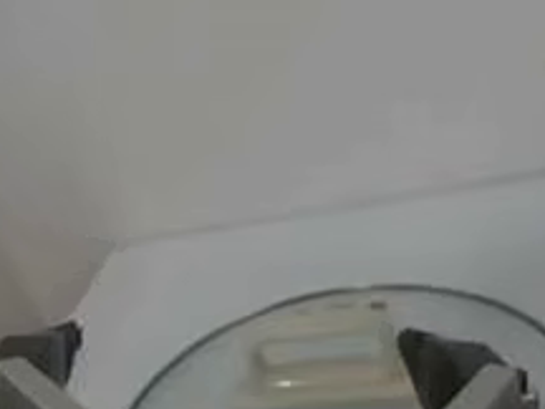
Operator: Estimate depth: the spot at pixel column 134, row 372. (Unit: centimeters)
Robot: 61.1 cm
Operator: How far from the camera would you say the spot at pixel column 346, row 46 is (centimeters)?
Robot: 71.3 cm
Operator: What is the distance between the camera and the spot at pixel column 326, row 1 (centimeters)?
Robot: 69.9 cm
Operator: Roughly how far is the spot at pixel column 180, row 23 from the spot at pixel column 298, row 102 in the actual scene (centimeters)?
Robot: 12.7 cm
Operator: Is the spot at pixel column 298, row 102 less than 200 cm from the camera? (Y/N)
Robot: Y
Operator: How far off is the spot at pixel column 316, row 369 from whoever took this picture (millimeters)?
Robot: 504 mm
